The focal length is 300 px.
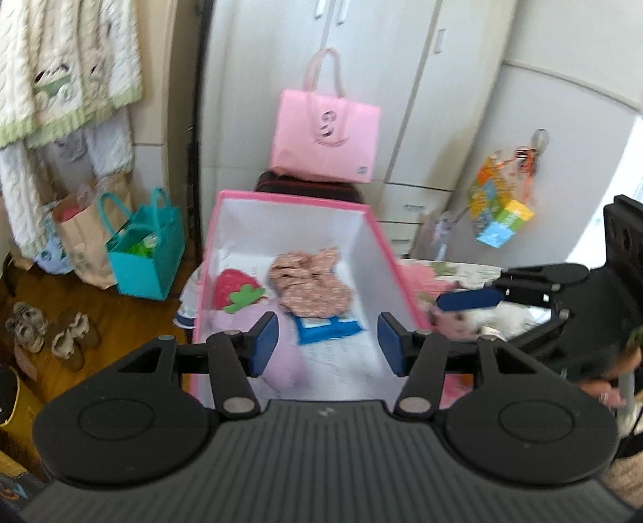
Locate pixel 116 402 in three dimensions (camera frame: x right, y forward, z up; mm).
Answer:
(-50, 52, -37)

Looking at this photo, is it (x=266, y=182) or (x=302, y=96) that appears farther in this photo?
(x=266, y=182)

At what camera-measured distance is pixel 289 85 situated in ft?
2.791

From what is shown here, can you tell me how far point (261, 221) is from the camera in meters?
0.402

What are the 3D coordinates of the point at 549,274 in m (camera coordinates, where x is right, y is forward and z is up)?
(0.182, 0.191, -0.021)

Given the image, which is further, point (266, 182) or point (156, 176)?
point (156, 176)

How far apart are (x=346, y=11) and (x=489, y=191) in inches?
29.75

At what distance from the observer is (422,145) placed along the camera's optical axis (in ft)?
3.555

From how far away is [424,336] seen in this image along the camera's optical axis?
0.104 m

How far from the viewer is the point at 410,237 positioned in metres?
1.386

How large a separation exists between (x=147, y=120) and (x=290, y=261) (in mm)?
941

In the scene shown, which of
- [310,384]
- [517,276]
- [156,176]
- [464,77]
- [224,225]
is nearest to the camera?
[517,276]

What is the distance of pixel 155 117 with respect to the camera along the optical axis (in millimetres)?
898

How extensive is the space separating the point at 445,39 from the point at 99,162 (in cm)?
131.0

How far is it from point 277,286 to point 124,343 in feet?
3.024

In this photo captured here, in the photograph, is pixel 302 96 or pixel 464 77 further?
pixel 464 77

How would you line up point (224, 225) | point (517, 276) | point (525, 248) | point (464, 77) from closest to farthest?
point (517, 276) < point (224, 225) < point (525, 248) < point (464, 77)

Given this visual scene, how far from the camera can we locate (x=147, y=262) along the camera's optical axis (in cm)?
77.7

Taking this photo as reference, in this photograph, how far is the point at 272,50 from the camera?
2.508 feet

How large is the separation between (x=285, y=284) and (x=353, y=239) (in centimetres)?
13.6

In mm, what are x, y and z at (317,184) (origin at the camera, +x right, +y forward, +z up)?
(-21, 953, 206)

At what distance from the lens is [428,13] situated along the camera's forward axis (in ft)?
2.420
